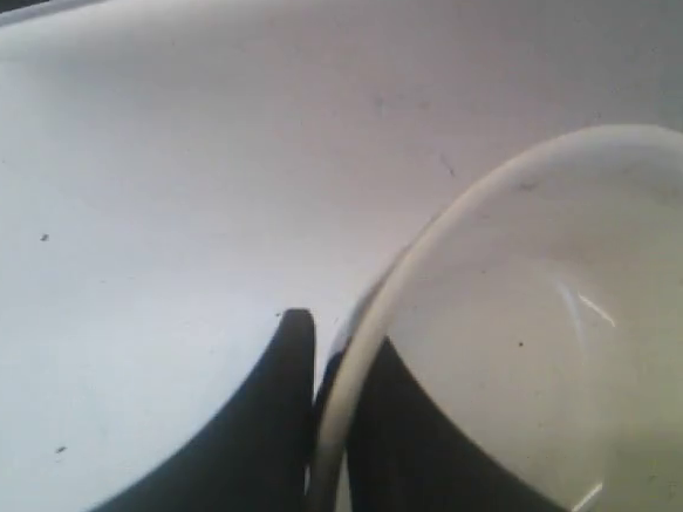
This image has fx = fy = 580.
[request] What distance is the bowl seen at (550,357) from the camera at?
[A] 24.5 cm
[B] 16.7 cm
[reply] B
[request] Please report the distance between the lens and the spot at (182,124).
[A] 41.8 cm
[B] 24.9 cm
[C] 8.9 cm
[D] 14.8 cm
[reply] B
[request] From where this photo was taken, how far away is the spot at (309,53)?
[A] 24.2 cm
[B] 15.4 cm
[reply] A
